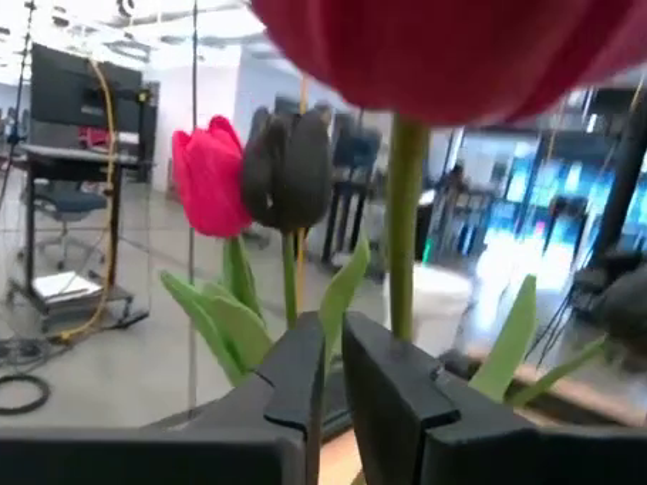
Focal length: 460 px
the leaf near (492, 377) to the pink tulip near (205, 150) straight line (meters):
0.15
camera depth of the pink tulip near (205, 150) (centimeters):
18
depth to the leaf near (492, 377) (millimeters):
199
